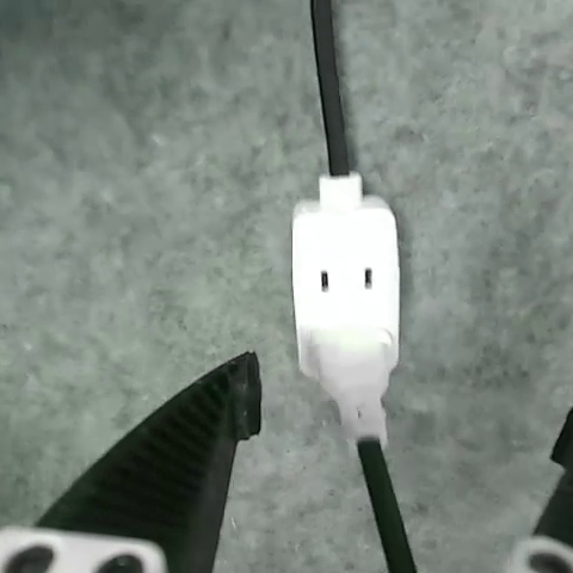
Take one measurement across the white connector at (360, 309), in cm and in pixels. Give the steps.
True size: about 2.9 cm
Opposite edges: (295, 309), (398, 309)
Apparent size = 398 - 295 = 103 px
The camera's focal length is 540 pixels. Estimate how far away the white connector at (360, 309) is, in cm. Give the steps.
Distance from the camera = focal length * true size / apparent size = 540 * 2.9 / 103 = 15.2 cm
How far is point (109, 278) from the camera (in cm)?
16.6
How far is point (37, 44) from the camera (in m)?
0.139
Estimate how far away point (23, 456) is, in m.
0.192
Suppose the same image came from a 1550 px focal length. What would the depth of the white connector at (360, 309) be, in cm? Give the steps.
Distance from the camera = focal length * true size / apparent size = 1550 * 2.9 / 103 = 43.6 cm
